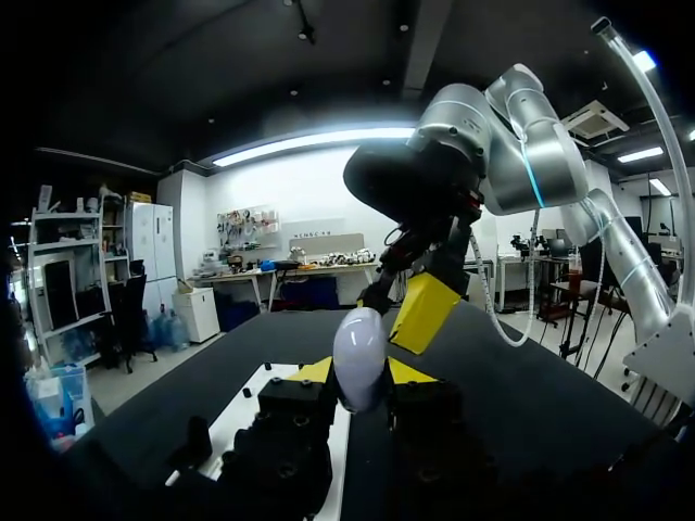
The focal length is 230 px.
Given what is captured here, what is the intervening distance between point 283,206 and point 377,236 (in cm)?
143.5

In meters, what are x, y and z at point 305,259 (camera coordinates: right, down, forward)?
(-0.781, -0.179, 3.032)

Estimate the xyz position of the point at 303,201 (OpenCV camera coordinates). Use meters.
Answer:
(-0.864, -1.036, 3.117)

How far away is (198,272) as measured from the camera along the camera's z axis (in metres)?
2.831

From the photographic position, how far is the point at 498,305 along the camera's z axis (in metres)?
2.772

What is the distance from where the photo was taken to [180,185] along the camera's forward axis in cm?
253.4

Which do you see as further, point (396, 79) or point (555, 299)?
point (555, 299)

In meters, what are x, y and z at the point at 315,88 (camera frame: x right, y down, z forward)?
(-0.647, -2.490, 2.294)

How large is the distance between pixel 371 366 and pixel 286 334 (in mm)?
470

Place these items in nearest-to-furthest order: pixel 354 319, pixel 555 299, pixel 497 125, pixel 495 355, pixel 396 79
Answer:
pixel 354 319, pixel 497 125, pixel 495 355, pixel 396 79, pixel 555 299

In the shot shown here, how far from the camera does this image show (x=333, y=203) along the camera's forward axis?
3105 mm

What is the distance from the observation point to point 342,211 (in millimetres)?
3105

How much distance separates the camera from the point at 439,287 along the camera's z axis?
10.8 cm

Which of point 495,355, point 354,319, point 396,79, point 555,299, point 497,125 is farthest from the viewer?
point 555,299

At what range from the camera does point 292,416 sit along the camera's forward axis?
69 millimetres

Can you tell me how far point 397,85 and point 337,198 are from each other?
1.868m

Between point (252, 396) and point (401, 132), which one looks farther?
point (401, 132)

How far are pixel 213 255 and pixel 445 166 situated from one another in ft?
12.173

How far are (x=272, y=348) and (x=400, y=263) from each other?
13.91 inches

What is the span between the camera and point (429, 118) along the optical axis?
0.204 m

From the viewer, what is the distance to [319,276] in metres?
2.964

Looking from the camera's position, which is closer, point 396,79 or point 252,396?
point 252,396

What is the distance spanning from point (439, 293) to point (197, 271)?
3.762 meters
